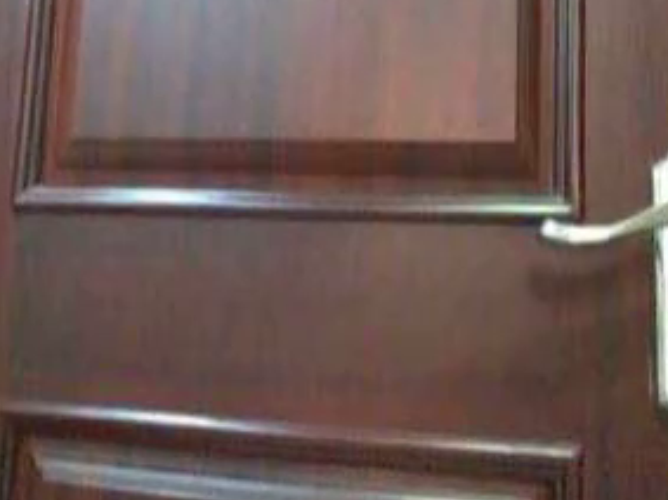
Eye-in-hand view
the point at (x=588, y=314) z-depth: 576 millimetres.
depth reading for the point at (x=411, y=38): 622 millimetres.
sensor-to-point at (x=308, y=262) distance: 597 millimetres.
